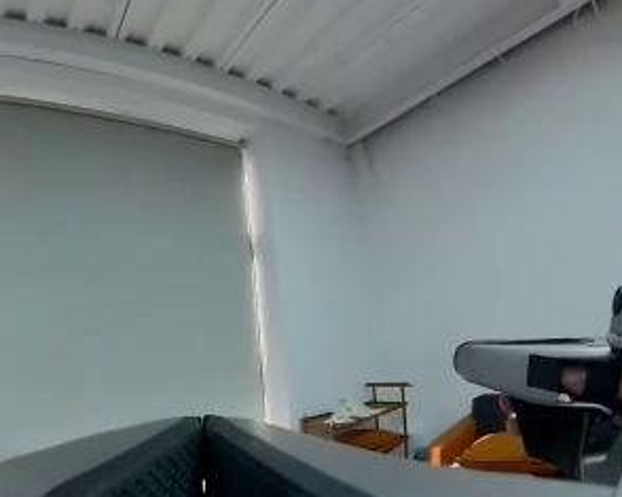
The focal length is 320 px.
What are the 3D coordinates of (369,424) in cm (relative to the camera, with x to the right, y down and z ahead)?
(52.4, 138.0, 246.0)

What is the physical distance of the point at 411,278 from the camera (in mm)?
2934

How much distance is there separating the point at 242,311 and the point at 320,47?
2.073 m

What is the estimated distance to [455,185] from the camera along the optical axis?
2.767 metres

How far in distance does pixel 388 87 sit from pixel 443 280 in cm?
177.6

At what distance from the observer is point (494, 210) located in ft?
8.338

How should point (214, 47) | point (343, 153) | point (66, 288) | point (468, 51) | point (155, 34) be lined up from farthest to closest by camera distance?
point (343, 153) > point (468, 51) > point (214, 47) > point (155, 34) > point (66, 288)

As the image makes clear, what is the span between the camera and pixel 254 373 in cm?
214.3

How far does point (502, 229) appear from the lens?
2.486m

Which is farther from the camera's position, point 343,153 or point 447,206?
point 343,153

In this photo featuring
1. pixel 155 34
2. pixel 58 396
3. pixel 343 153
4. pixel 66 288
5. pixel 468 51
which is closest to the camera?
pixel 58 396

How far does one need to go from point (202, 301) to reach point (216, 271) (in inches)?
9.71

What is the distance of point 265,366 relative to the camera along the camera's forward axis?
2.192m

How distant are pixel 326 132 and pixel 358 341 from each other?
191.1cm

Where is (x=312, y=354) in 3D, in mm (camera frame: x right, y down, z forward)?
(29, 760, 2298)

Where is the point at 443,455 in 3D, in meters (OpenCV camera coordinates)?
(0.882, 1.235, 1.822)

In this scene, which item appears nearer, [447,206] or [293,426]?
[293,426]

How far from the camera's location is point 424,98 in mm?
2810

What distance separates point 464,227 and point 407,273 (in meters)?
0.623

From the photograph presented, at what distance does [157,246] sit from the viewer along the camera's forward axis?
1861 millimetres

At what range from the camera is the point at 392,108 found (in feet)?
9.670

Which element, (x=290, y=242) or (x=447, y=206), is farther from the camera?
(x=447, y=206)

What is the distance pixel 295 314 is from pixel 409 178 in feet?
5.545
